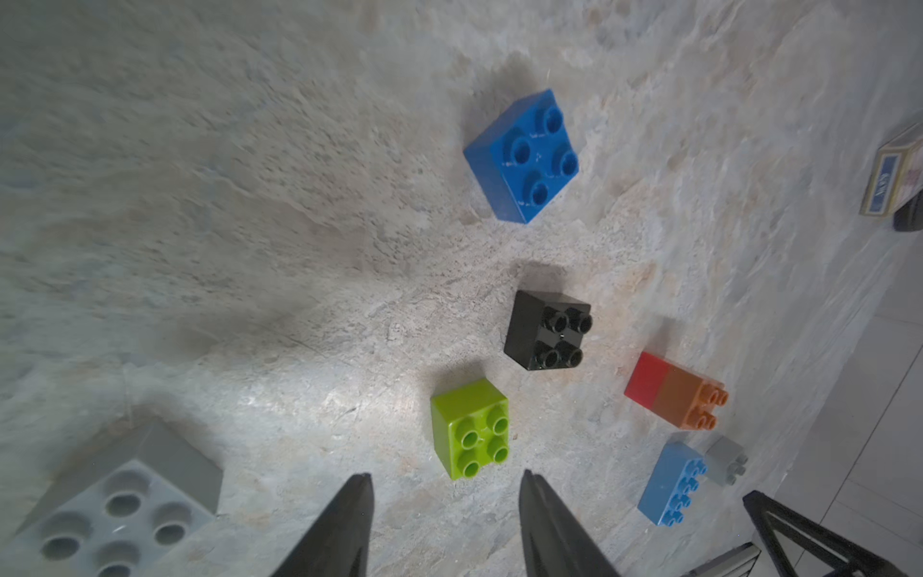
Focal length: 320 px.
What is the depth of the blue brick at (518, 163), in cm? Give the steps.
Real size ≈ 3.6 cm
Opposite edges: (480, 184), (568, 138)
Size in the image = √((568 − 480)² + (184 − 138)²) = 99 px
Depth = focal length × real size ÷ size in the image = 320 × 3.6 ÷ 99 = 11.6 cm
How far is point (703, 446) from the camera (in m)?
0.317
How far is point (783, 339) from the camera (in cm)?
32.8
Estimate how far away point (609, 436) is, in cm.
23.0
